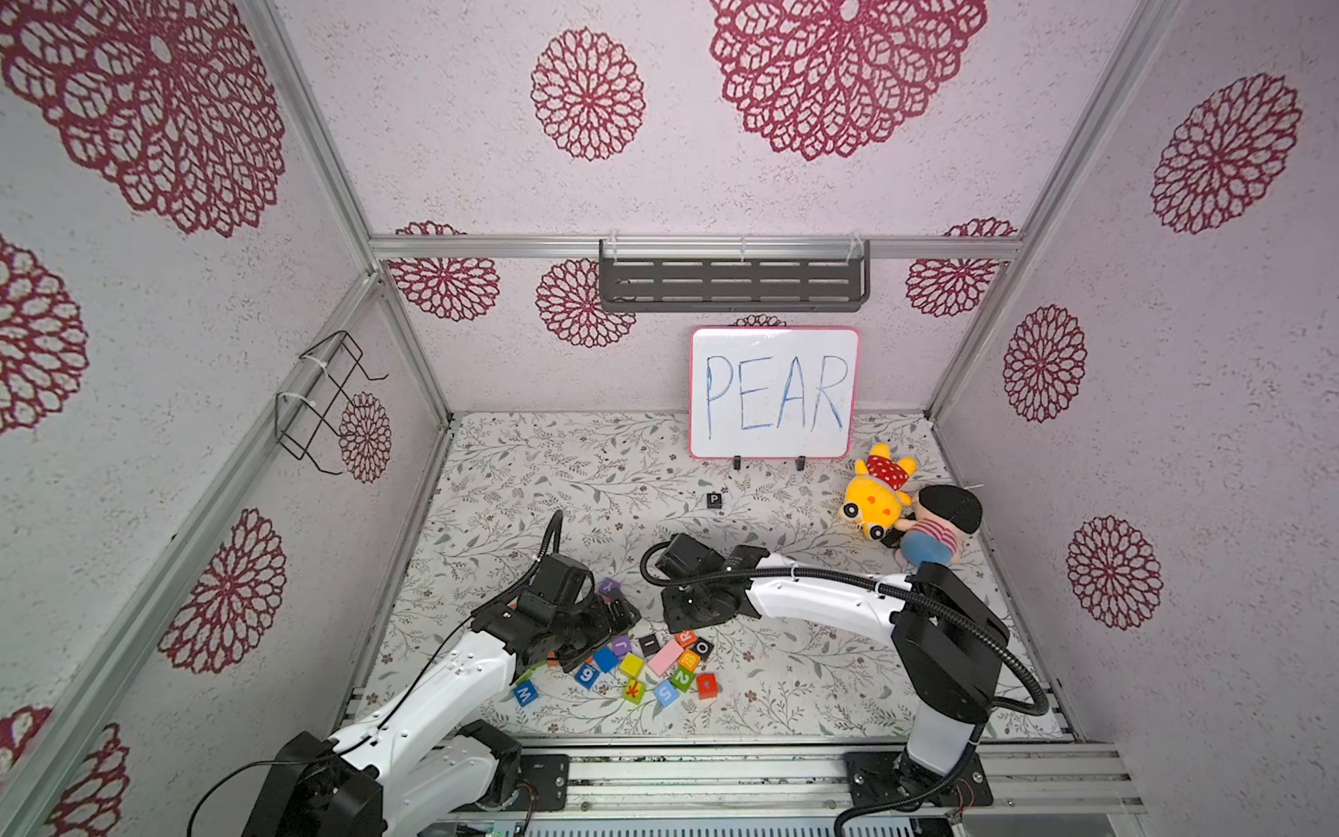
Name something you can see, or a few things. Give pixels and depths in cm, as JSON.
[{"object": "orange B letter block", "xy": [688, 659], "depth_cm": 85.4}, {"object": "yellow plush toy", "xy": [876, 498], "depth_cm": 99.7}, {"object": "aluminium base rail", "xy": [1016, 778], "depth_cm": 77.2}, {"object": "green 2 letter block", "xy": [683, 678], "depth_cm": 83.9}, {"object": "pink framed whiteboard", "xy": [761, 387], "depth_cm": 108.3}, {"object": "black I letter block", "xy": [649, 644], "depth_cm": 87.4}]
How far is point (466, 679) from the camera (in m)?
0.525
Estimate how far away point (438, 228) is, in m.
0.933
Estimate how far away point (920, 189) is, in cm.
88.7
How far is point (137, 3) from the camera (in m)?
0.549
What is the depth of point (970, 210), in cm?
91.5
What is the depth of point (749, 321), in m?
1.105
